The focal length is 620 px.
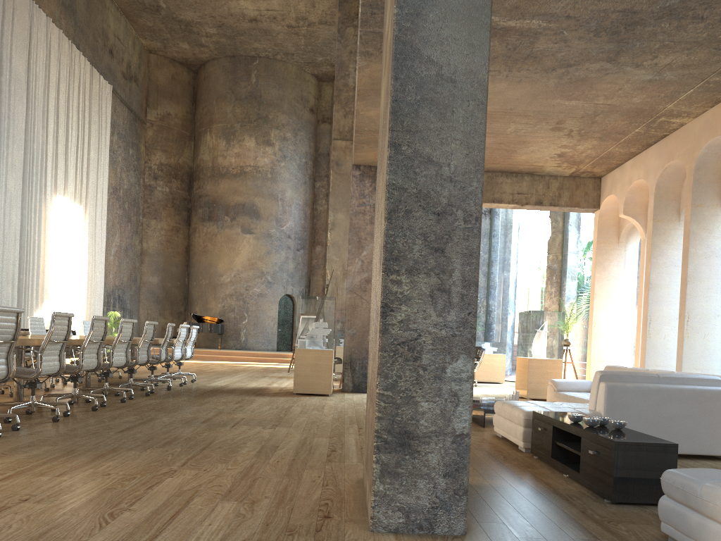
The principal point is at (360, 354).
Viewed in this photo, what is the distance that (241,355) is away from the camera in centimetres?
2168

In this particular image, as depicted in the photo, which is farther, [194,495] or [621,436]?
[621,436]

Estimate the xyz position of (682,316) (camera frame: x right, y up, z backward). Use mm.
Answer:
(4074, 475, -7826)

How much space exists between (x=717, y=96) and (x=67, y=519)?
25.6 ft

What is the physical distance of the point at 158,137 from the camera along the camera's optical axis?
24.0 metres

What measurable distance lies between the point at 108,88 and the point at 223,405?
16.2 meters

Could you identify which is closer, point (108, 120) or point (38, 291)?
point (38, 291)

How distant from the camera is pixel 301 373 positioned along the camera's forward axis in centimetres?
959

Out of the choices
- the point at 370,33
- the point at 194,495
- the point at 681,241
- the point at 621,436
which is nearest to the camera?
the point at 194,495

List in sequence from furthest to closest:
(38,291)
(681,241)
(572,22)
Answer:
(38,291) → (681,241) → (572,22)

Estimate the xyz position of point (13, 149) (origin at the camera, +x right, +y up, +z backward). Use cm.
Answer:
(-798, 470, -1424)

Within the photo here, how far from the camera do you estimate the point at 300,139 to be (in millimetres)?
24568

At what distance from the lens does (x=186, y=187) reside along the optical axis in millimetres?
25131

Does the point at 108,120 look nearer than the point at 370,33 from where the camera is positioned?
No

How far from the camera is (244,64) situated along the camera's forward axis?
2361cm

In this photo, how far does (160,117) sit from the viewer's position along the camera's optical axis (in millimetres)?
24048

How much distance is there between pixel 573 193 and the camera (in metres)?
10.6

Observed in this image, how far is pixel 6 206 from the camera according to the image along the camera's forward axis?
14064 millimetres

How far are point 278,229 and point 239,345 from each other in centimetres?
477

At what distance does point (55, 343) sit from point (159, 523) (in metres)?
3.74

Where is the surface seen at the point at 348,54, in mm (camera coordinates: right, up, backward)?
(-346, 8419, -17395)

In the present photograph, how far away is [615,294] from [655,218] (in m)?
2.16

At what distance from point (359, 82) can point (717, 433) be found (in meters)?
5.21
